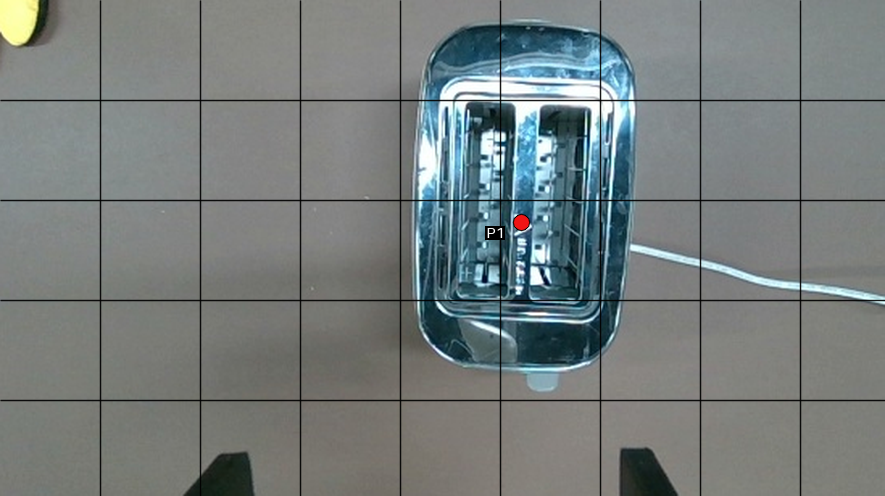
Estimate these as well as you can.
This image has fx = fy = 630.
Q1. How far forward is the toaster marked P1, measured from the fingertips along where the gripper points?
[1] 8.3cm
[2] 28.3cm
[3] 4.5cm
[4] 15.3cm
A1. [2] 28.3cm

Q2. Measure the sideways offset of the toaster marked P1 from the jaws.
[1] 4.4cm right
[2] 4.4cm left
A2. [1] 4.4cm right

